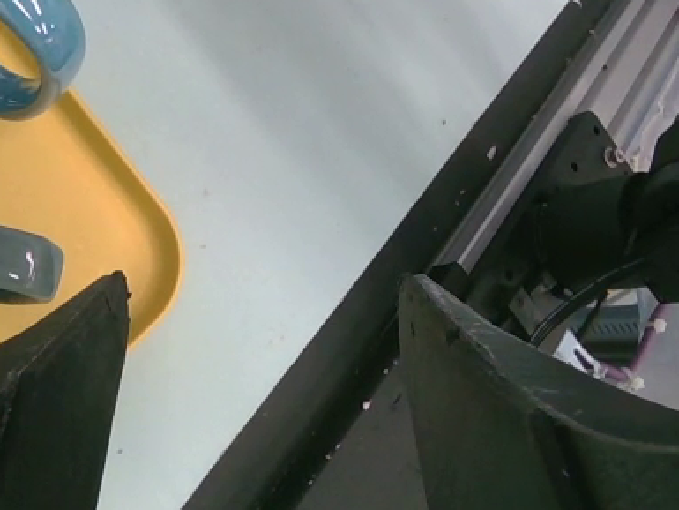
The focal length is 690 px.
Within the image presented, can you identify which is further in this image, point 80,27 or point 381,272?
point 381,272

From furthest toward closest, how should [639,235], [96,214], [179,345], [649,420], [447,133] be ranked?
[447,133] > [639,235] > [179,345] > [96,214] > [649,420]

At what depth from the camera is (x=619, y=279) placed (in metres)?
0.375

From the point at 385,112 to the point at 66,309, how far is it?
0.281 m

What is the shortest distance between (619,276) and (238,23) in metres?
0.234

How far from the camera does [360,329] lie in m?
0.353

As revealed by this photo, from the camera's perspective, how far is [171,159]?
296 millimetres

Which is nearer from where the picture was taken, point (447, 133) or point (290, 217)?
point (290, 217)

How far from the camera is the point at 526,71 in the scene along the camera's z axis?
0.466 meters

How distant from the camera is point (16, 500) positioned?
0.085 m

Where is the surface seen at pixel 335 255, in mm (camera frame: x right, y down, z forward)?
(-2, 0, 345)

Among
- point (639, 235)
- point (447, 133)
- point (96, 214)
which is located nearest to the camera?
point (96, 214)

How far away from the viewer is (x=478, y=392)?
9.6cm

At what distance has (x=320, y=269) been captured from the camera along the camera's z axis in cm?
33.8

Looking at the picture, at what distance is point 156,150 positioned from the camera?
292 millimetres

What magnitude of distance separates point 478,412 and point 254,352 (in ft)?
0.729

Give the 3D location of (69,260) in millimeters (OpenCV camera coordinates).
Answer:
(-105, 2, 260)

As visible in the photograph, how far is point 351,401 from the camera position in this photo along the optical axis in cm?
34.1

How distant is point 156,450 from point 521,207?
0.252 metres

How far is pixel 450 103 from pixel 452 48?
0.036 metres

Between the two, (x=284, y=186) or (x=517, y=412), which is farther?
(x=284, y=186)

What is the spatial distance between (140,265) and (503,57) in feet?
0.926

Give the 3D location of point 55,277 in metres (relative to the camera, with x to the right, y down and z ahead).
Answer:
(-0.073, 0.006, 0.171)
